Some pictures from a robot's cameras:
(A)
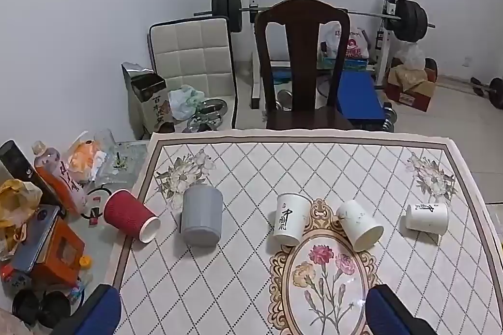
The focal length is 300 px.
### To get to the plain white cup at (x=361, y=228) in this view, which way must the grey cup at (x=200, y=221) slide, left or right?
right

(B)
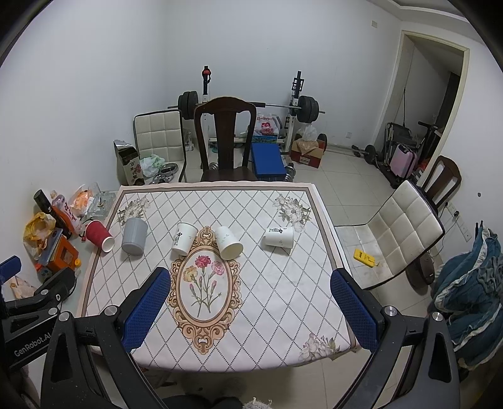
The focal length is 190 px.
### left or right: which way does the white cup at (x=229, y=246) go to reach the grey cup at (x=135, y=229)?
left

